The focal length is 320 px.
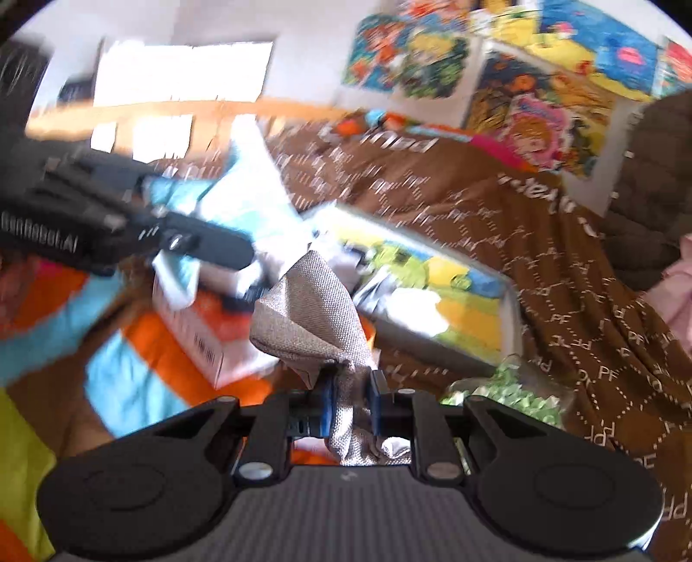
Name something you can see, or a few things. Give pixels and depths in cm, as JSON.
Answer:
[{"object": "shallow tray", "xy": [433, 342], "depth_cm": 32.4}, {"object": "grey woven bag", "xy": [311, 320], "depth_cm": 13.9}]

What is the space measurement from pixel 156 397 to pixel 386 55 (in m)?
1.402

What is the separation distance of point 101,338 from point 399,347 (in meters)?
0.304

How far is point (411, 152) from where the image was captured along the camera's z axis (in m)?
0.722

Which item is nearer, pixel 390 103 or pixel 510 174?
pixel 510 174

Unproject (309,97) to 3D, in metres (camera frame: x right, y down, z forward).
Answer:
(-0.196, -0.955, 1.285)

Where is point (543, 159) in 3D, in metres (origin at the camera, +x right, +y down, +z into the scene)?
(0.699, -0.512, 0.929)

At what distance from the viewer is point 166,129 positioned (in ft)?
1.673

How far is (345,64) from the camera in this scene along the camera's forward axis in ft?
3.718

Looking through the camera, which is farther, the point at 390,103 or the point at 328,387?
the point at 390,103

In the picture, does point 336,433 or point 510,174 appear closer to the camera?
point 336,433

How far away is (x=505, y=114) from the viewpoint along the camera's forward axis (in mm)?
931

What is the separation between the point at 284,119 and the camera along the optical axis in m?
0.797

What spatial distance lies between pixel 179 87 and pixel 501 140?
205.3 centimetres

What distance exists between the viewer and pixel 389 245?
546mm

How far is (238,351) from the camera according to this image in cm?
23.3

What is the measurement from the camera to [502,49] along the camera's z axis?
81.7 centimetres

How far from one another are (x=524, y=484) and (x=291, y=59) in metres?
1.735
